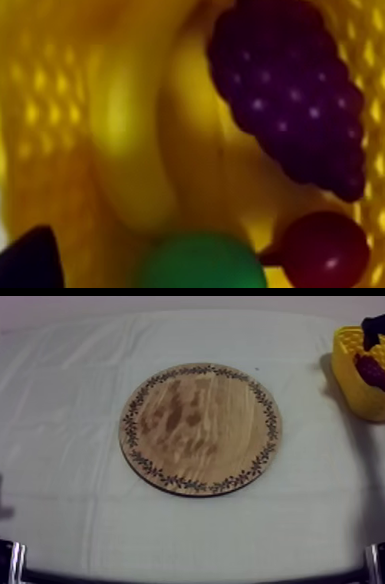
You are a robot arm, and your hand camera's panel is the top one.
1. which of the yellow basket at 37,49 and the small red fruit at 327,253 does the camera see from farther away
Ranking the yellow basket at 37,49 and the small red fruit at 327,253 by depth, the farther comes out as the small red fruit.
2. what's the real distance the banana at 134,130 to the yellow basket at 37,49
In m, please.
Measured point to point, the banana at 134,130 and the yellow basket at 37,49 are 0.063 m apart.
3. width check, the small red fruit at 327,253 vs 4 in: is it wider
No
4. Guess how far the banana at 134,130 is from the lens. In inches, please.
The distance between the lens and the banana at 134,130 is 9.1 in.
